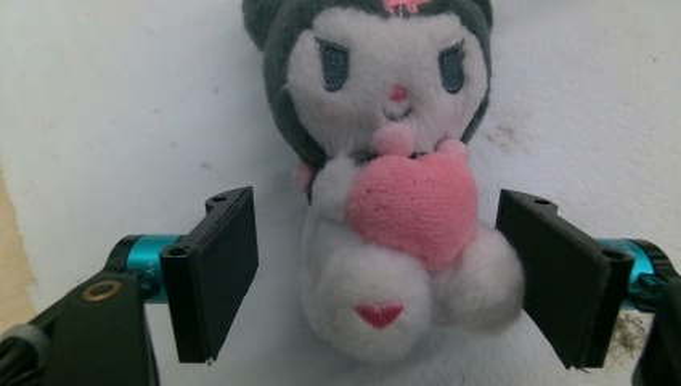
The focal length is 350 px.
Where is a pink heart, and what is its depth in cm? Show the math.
Position in the image: (411, 203)
Edges: (359, 174), (474, 226)
Apparent size = sqrt((474 - 359)^2 + (226 - 174)^2) = 126 px
Actual size ≈ 2.6 cm
Distance from the camera = focal length * actual size / apparent size = 350 * 2.6 / 126 = 7.2 cm
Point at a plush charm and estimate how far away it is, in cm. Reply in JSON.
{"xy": [376, 63], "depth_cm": 7.9}
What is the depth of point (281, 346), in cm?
11.8
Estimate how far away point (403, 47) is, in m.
0.079
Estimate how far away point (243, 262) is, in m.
0.092
